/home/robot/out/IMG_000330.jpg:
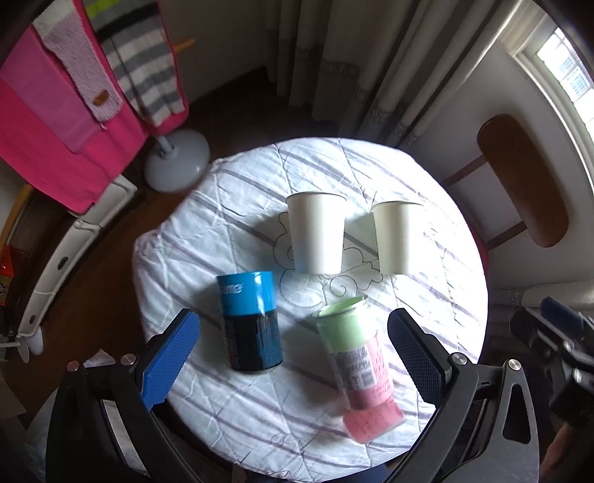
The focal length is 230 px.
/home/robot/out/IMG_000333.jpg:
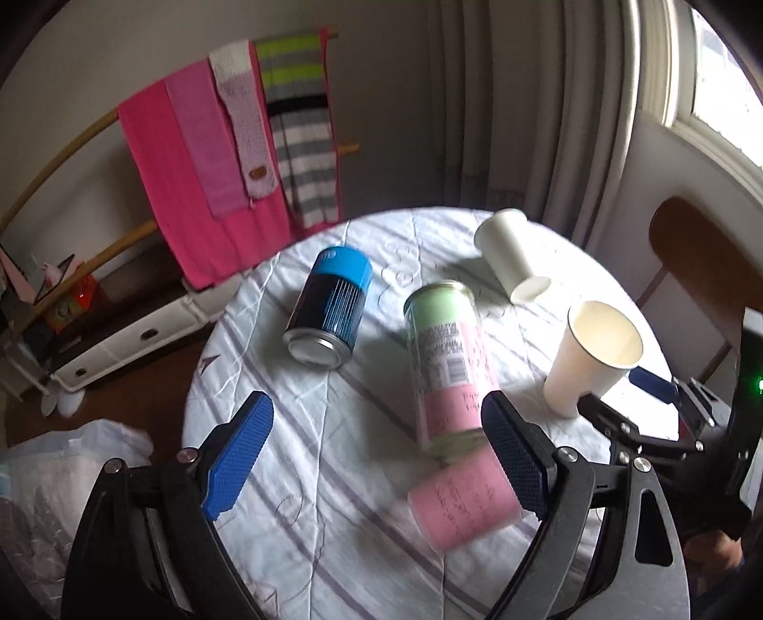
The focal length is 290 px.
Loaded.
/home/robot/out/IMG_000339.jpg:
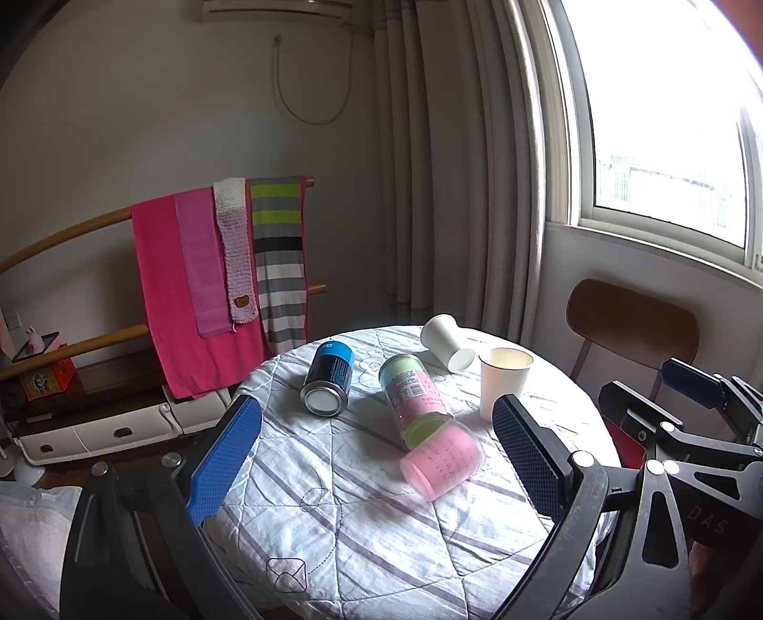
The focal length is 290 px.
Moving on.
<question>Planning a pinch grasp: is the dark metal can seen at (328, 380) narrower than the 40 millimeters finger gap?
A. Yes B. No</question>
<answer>B. No</answer>
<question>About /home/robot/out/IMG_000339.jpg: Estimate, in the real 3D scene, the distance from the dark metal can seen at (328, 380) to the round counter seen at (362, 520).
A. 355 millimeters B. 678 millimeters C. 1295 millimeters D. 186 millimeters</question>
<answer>D. 186 millimeters</answer>
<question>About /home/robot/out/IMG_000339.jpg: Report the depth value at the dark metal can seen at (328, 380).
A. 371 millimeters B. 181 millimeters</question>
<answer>A. 371 millimeters</answer>
